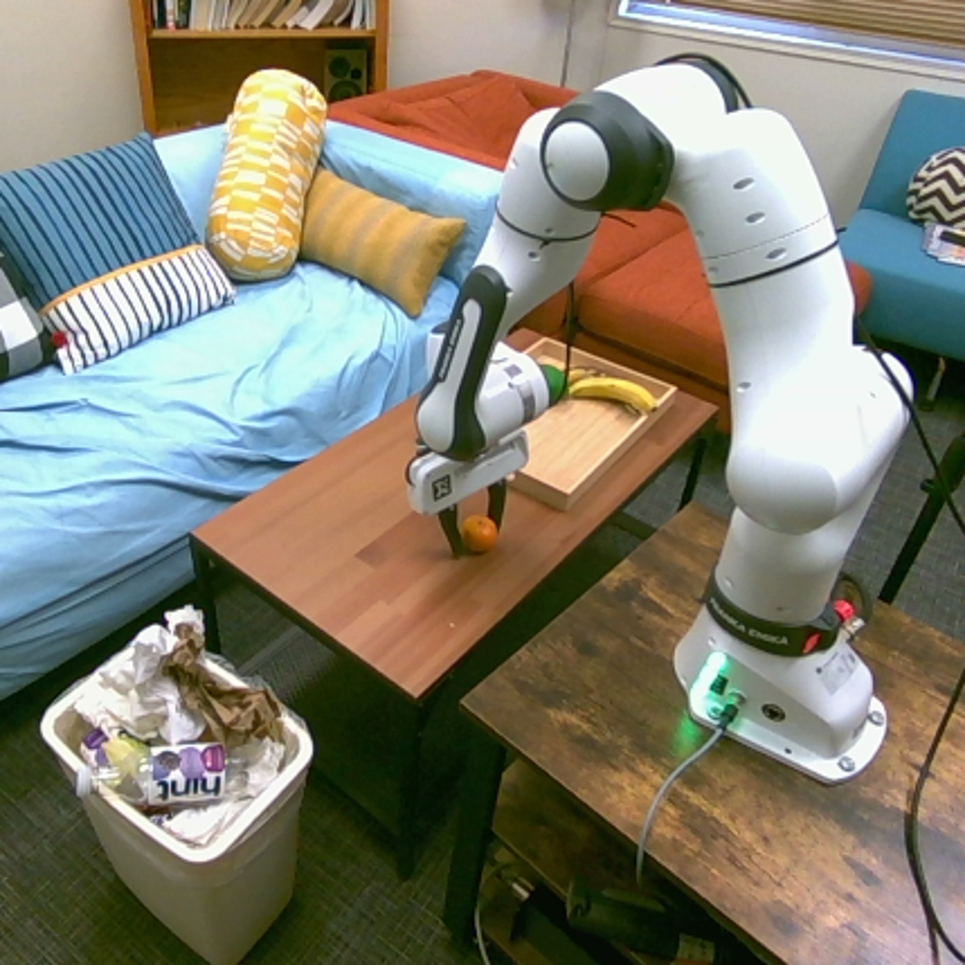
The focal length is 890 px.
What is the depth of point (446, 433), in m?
1.062
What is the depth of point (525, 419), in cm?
110.8
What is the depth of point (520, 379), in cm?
109.7
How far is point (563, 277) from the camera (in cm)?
97.4
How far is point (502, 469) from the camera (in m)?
1.281
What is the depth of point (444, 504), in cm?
123.7
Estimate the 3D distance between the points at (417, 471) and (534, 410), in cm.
18.9
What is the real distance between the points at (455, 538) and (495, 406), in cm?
28.4
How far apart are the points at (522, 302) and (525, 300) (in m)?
0.003
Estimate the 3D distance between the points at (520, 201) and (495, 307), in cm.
11.3
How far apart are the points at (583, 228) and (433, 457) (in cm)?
40.5
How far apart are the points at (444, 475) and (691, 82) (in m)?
0.595
